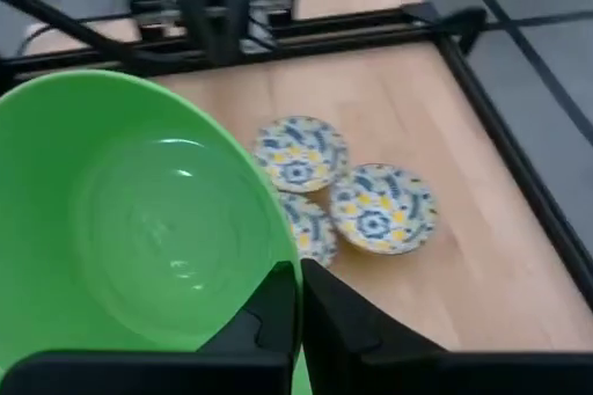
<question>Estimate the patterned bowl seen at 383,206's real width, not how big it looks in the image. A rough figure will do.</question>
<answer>About 12cm.</answer>
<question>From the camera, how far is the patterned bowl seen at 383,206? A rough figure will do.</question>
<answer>About 49cm.</answer>
